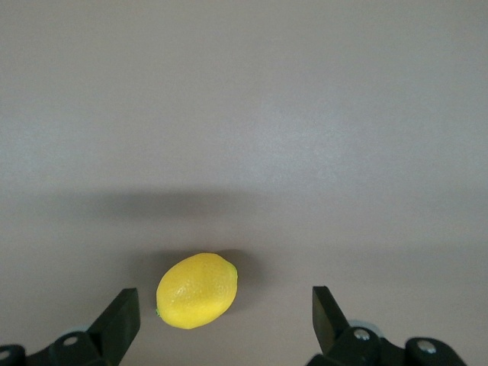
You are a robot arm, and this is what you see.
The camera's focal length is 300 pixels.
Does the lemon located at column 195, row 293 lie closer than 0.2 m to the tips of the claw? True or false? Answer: True.
